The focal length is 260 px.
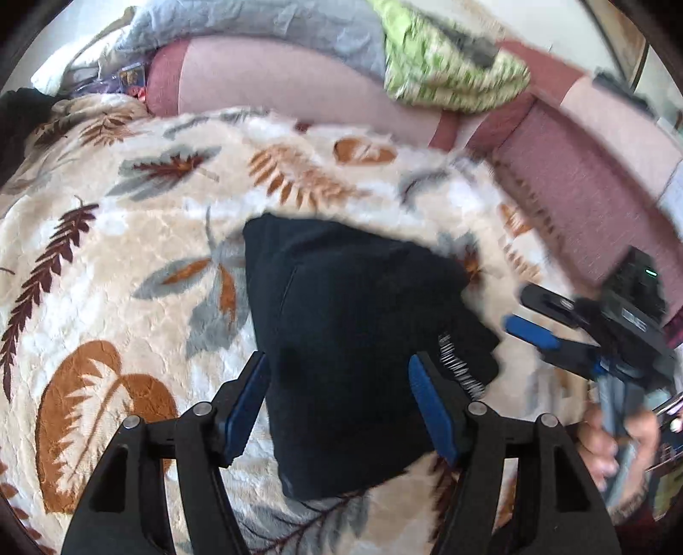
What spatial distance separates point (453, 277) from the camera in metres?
0.22

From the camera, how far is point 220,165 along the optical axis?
0.28 metres

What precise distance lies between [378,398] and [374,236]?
0.420ft

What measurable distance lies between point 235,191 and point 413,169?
319mm

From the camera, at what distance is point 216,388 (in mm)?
145

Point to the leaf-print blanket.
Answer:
(106, 239)

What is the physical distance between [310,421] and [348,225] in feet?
0.48

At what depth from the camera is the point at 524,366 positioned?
235 millimetres

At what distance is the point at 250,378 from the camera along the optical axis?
0.09 metres

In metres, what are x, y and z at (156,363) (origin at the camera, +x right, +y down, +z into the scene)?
(-0.121, 0.051, 0.137)

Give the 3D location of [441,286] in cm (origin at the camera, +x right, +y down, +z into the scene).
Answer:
(8.3, 0.0, 20.5)

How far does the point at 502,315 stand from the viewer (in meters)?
0.27

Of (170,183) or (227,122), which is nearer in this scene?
(170,183)

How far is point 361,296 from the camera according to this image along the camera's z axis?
0.16 metres

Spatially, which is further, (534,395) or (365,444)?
(534,395)

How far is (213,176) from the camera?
260 millimetres

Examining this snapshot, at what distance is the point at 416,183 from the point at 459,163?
0.981 feet

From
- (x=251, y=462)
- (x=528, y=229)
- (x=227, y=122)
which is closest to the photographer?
(x=251, y=462)
